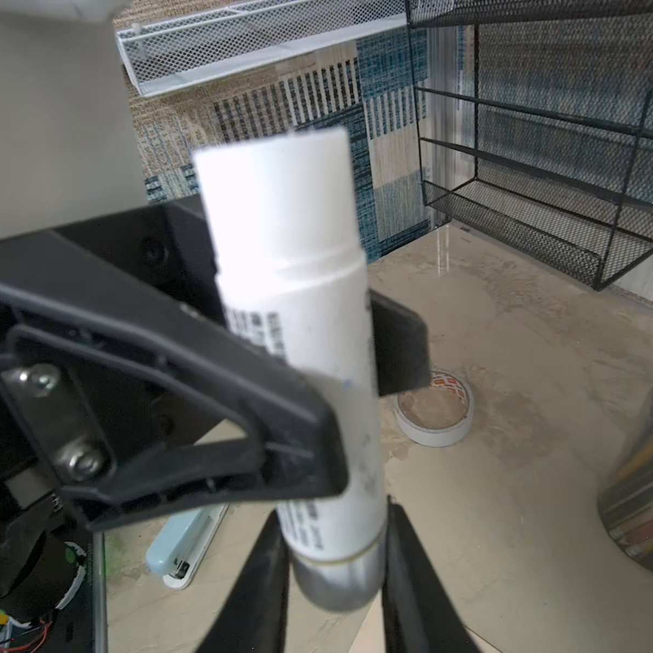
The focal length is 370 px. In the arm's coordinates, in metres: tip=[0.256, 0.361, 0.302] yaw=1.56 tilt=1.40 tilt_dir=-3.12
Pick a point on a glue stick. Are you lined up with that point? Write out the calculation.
Glue stick: pixel (300, 293)
Going straight down, the gripper lands at: (332, 531)
Error right in the image ~ 0.008 m (measured parallel to the ground, though from here the point appears left of the landing spot)
Error up in the image ~ -0.001 m
Image right, in the arm's axes = (cos(yaw), sin(yaw)) = (cos(1.56), sin(1.56)) = (0.011, 1.000)
Image up, in the arm's axes = (-sin(yaw), cos(yaw)) = (-1.000, 0.011)
Move = error right * image right + error up * image up = 0.008 * (0.011, 1.000) + (-0.001) * (-1.000, 0.011) = (0.001, 0.008) m
Goal = tip + move = (0.256, 0.361) + (0.001, 0.008) = (0.257, 0.369) m
Length of the move = sqrt(0.001**2 + 0.008**2) = 0.008 m
Lined up (within 0.02 m)? 0.008 < 0.02, so yes
